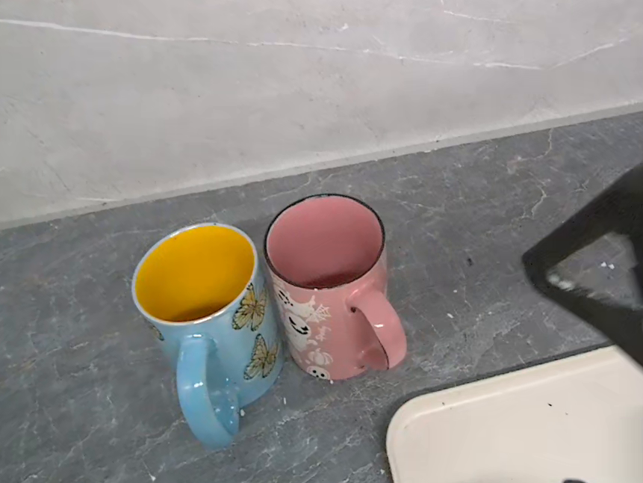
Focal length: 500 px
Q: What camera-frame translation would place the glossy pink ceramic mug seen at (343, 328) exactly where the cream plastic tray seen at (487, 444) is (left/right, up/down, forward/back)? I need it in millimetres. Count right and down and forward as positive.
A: 105, 83, 16
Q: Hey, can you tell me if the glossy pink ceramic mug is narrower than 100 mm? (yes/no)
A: yes
